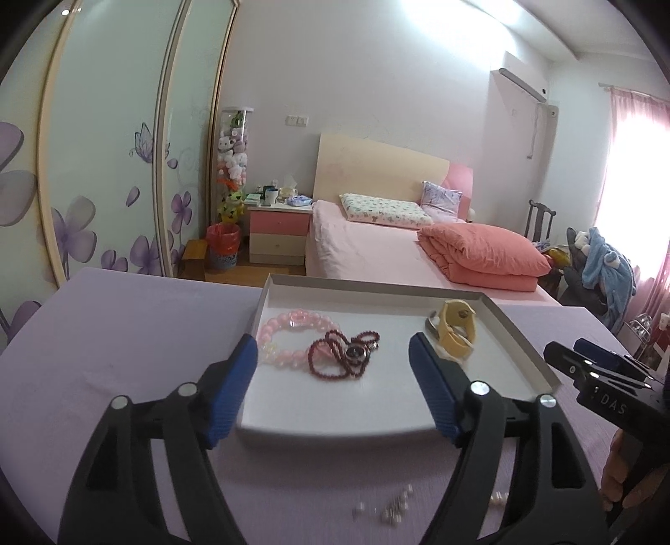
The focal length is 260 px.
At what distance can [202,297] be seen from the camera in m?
0.301

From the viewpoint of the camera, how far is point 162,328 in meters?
0.237

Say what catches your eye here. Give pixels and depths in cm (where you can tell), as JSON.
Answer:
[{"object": "lilac tablecloth", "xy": [126, 335], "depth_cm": 21.0}, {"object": "shallow white tray", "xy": [335, 402], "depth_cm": 20.3}, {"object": "dark red bead string", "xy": [335, 360]}, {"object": "yellow watch", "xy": [457, 331]}, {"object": "pink bead bracelet", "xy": [285, 331]}]

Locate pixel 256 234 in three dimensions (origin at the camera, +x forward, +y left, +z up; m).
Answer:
(1.835, 0.571, 0.292)

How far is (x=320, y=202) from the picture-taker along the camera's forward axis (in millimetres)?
2002

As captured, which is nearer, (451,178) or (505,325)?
(505,325)

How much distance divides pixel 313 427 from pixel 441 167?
7.793ft

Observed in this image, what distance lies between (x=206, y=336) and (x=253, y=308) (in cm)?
7.4

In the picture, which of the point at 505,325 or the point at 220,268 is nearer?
the point at 505,325

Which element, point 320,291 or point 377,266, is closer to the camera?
point 320,291

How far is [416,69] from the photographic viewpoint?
163.9 cm

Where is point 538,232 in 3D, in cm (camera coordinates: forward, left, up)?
(200.6, -211.2, 43.2)

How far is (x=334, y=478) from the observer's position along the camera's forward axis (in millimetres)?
140

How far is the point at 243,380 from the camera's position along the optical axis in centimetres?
9.0

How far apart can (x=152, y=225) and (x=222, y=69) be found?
1.422 meters

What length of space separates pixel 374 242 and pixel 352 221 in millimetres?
338

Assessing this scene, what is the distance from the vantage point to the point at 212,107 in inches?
61.41

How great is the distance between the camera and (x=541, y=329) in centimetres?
34.3
